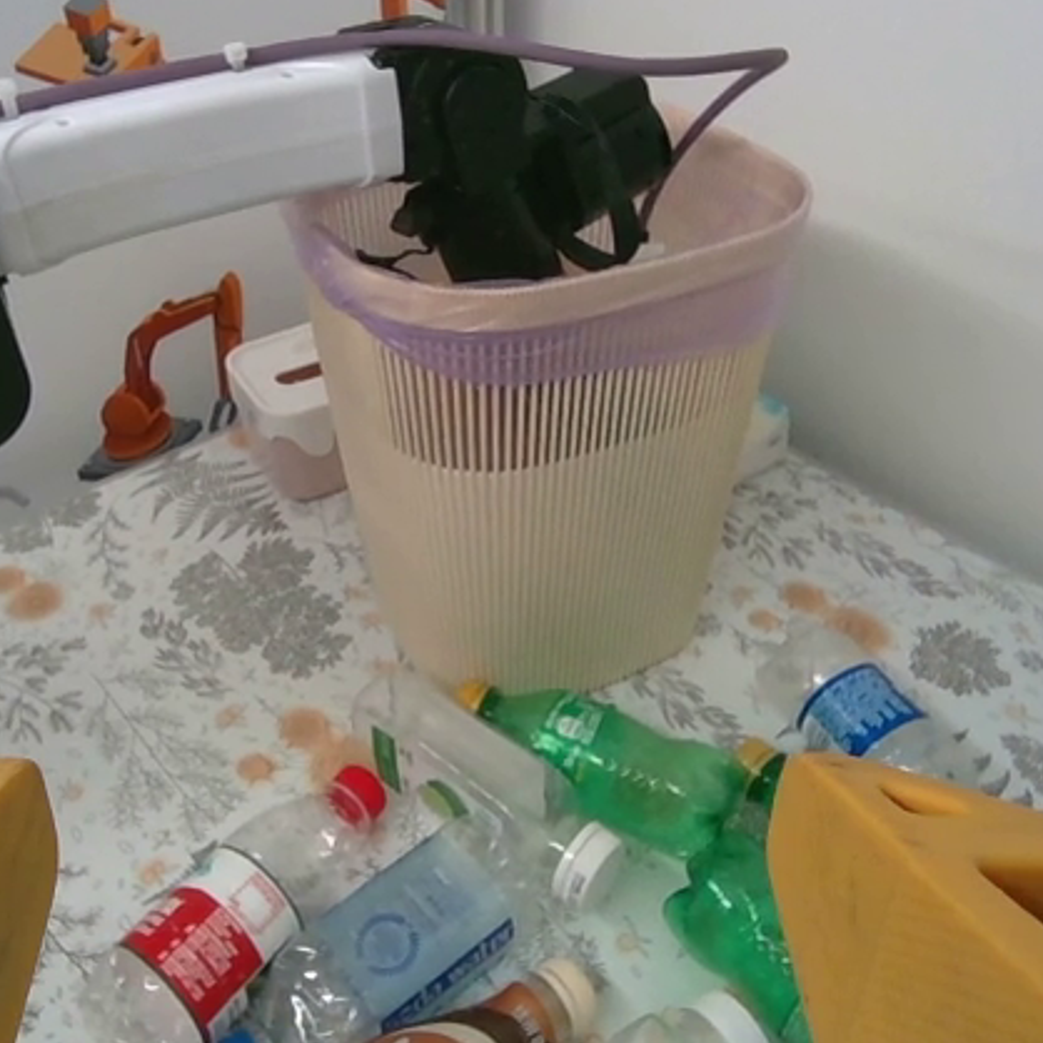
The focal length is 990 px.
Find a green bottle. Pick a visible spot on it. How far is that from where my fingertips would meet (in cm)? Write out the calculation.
Where the fingertips would meet: at (412, 805), depth ≈ 9.4 cm
Green bottle: at (667, 792), depth ≈ 50.2 cm
Forward = object depth − fingertip depth = 50.2 − 9.4 = 40.8 cm
Right of the fingertips ≈ 13.3 cm
Down from the fingertips ≈ 14.3 cm
Total distance = √(forward² + right² + down²) = √(40.8² + 13.3² + 14.3²) = 45.2 cm
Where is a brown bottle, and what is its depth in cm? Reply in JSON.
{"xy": [562, 991], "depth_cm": 43.8}
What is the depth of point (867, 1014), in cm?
7.6
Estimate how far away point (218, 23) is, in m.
0.786
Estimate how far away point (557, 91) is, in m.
0.480
